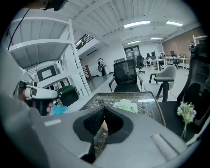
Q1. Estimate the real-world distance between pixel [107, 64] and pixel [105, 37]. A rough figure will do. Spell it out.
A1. two hundred fourteen centimetres

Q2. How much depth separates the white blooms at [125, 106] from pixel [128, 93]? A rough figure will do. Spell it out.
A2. twenty-four centimetres

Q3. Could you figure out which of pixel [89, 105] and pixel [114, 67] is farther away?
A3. pixel [114, 67]

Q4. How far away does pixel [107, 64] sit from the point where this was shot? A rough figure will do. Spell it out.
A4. four hundred fourteen centimetres

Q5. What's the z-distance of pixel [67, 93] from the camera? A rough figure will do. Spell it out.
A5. fifty-five centimetres

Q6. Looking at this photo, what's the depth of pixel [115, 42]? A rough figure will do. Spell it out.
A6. three hundred thirty-three centimetres

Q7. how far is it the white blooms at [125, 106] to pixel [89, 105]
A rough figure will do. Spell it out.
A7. thirty-seven centimetres

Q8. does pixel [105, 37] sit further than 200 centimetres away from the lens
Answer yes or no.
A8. yes

